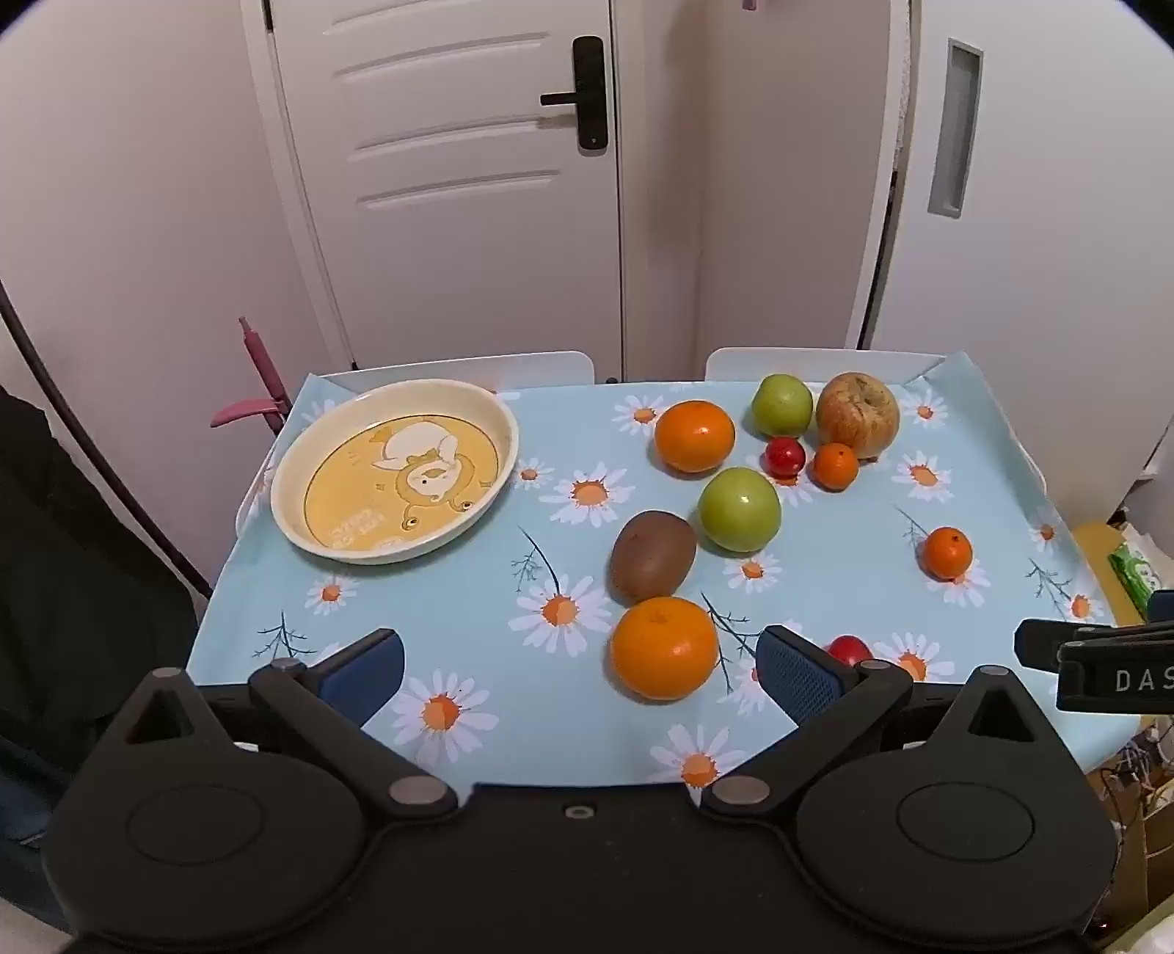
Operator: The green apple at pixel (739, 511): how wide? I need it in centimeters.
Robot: ~5.5 cm
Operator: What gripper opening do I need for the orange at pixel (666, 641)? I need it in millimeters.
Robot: ~57 mm
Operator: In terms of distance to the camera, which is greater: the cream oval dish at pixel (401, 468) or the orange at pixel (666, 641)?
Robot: the cream oval dish
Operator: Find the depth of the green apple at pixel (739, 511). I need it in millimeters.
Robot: ~333 mm
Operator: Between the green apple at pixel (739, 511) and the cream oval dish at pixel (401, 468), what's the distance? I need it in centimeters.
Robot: ~26.6 cm
